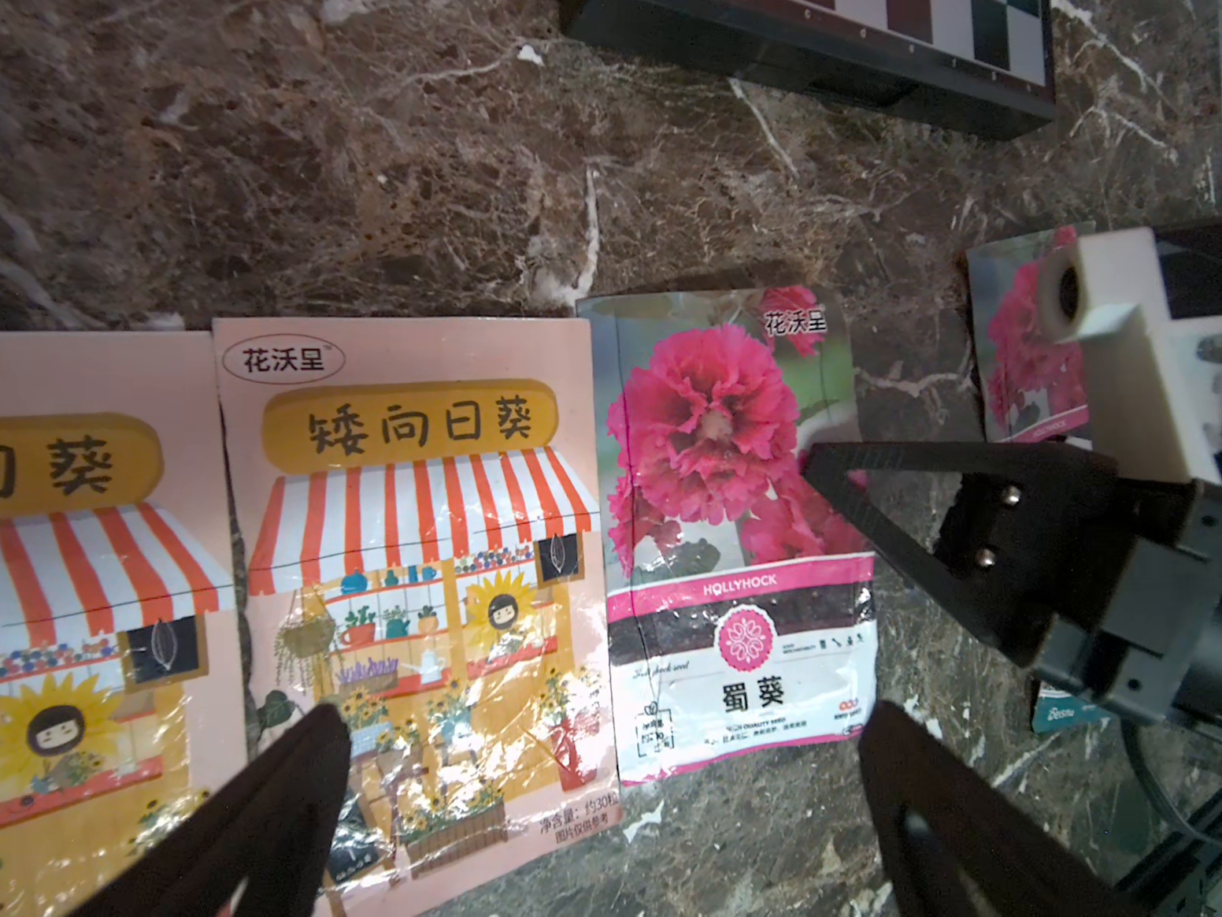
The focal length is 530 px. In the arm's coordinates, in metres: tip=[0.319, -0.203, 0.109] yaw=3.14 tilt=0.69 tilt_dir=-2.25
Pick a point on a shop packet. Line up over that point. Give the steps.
Shop packet: at (423, 585)
Spot straight below the gripper: (477, 608)
Offset right in the picture ~ -0.017 m
Offset up in the picture ~ 0.008 m
Picture right, in the arm's axes = (cos(yaw), sin(yaw)) = (cos(3.14), sin(3.14)) = (-1.000, 0.002)
Picture up, in the arm's axes = (-sin(yaw), cos(yaw)) = (-0.002, -1.000)
Move = offset right * picture right + offset up * picture up = -0.017 * (-1.000, 0.002) + 0.008 * (-0.002, -1.000) = (0.017, -0.008) m
New position = tip + move = (0.319, -0.203) + (0.017, -0.008) = (0.336, -0.211) m
Distance to move = sqrt(0.017**2 + (-0.008)**2) = 0.019 m
Lined up before the move (within 0.02 m)? 0.019 < 0.02, so yes
